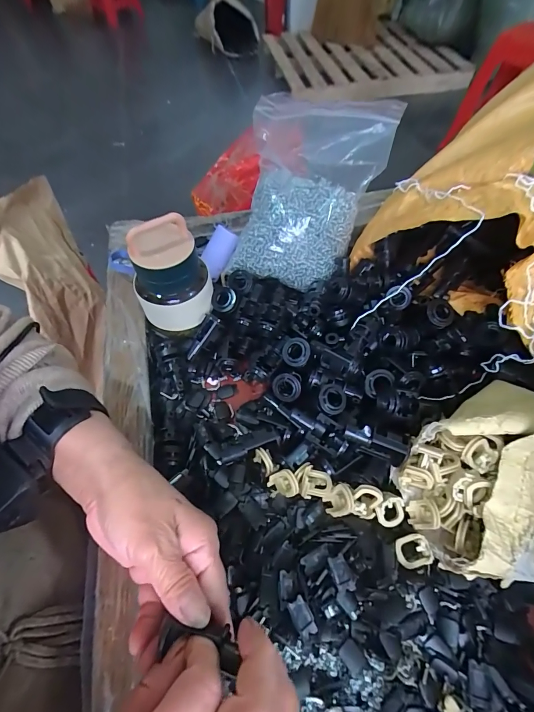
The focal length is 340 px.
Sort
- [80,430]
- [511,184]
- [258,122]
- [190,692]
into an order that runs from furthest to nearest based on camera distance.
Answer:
[258,122]
[511,184]
[80,430]
[190,692]

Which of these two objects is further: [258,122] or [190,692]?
[258,122]

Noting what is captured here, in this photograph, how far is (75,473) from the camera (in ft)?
0.739

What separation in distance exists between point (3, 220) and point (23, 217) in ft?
0.185

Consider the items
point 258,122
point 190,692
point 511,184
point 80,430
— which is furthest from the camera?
point 258,122

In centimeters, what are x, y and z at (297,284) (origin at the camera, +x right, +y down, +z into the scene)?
(3.6, -8.4, 39.7)

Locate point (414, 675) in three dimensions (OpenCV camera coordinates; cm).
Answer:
(9.9, 21.5, 22.9)

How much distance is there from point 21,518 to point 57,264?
2.262 feet

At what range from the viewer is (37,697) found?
0.229 m

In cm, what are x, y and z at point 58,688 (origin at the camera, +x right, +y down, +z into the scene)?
(-14.8, 23.6, 24.2)

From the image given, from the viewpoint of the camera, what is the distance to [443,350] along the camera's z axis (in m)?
0.343

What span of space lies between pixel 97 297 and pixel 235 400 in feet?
2.056

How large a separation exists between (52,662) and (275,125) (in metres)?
0.493

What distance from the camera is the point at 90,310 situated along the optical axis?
0.795 metres

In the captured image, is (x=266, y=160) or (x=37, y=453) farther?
(x=266, y=160)

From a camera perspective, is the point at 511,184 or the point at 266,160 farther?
the point at 266,160

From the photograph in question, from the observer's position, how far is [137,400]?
13.21 inches

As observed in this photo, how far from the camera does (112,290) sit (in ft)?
1.340

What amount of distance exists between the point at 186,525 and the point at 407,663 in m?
0.182

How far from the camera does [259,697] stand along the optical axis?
0.481ft

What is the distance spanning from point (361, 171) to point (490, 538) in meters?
0.363

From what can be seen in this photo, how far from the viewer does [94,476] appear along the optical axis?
0.214 m

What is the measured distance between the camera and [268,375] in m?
0.327
